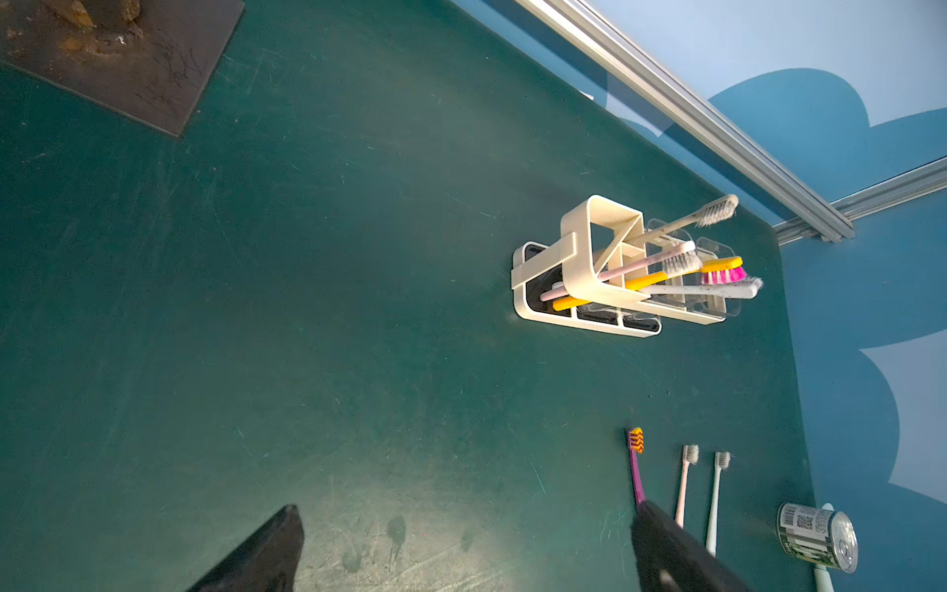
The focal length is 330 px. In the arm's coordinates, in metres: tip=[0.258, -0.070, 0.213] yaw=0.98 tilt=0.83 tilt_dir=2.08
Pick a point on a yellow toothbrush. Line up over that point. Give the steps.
Yellow toothbrush: at (652, 279)
Spot straight below the gripper: (356, 447)
Offset right in the image ≈ 0.195 m
Offset up in the image ≈ 0.120 m
Image right, in the arm's axes = (cos(yaw), sin(yaw)) = (cos(0.98), sin(0.98)) = (0.557, 0.830)
Image up, in the arm's axes = (-sin(yaw), cos(yaw)) = (-0.830, 0.557)
Move = offset right × image right + offset up × image up = 0.195 × (0.557, 0.830) + 0.120 × (-0.830, 0.557) = (0.009, 0.229) m
Target = tip + move = (0.258, -0.070) + (0.009, 0.229) = (0.267, 0.159) m
Length of the move = √(0.009² + 0.229²) = 0.229 m
Lined up before moving (within 0.02 m)? 0.229 ≥ 0.02, so no
